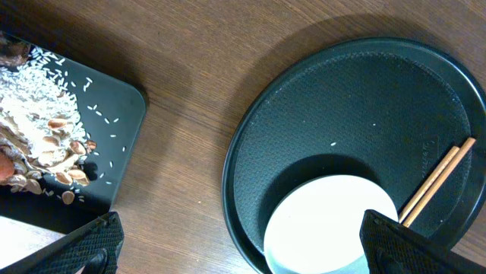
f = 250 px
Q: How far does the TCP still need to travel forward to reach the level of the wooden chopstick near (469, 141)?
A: 22.5 centimeters.
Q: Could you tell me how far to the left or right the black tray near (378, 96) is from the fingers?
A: Right: 17.0 centimeters.
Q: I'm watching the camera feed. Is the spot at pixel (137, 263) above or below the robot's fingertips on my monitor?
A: Below.
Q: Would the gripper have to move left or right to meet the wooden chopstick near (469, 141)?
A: Right.
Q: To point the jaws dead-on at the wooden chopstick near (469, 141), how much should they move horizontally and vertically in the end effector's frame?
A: Right: 30.6 centimeters and down: 7.9 centimeters.
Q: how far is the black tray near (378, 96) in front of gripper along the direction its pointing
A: 23.0 centimeters.
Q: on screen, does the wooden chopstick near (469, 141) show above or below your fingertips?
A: Above.
